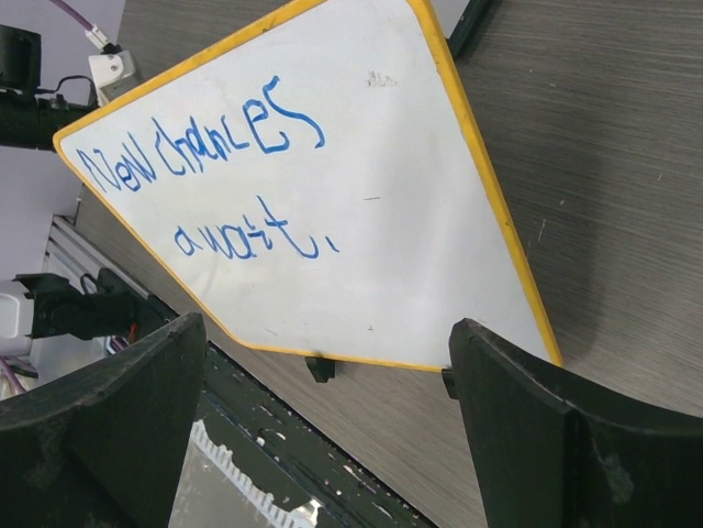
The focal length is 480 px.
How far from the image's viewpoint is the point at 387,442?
0.44m

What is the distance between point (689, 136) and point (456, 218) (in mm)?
188

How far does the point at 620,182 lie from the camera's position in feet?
1.12

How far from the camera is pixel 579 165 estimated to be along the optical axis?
1.166 ft

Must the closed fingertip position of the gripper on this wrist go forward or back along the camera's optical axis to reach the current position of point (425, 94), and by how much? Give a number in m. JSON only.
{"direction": "forward", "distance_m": 0.059}

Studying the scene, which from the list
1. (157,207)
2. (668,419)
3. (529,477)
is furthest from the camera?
(157,207)

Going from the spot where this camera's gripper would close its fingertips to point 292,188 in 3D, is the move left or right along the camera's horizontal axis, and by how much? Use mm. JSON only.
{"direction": "left", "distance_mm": 29}

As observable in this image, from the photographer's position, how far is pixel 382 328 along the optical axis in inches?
14.58

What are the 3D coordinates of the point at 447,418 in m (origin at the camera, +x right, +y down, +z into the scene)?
(0.082, 0.132, 0.408)

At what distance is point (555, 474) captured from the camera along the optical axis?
0.268ft

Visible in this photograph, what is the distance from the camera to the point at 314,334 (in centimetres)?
43.0

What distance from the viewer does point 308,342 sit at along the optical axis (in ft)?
1.47

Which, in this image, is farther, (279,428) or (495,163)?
(279,428)

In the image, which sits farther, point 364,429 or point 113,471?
point 364,429

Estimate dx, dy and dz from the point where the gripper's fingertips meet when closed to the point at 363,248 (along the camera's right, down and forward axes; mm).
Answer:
(15, -30, 158)

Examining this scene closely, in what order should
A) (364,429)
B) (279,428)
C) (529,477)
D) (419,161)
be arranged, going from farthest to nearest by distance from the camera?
(279,428) > (364,429) > (419,161) > (529,477)

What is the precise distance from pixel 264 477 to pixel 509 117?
0.45 m

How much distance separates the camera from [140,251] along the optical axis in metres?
0.69

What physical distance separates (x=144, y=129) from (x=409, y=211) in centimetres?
18.8

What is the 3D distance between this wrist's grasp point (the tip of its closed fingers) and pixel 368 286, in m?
0.19

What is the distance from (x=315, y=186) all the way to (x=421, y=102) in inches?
3.61

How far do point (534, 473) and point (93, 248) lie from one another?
82.2cm

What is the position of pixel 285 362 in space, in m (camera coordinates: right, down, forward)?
(-0.073, 0.108, 0.518)

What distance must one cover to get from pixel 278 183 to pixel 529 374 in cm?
22.6

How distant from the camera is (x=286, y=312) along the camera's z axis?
0.42m

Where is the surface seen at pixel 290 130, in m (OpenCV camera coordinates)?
(-0.033, -0.073, 0.259)

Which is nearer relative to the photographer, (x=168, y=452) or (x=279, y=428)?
(x=168, y=452)
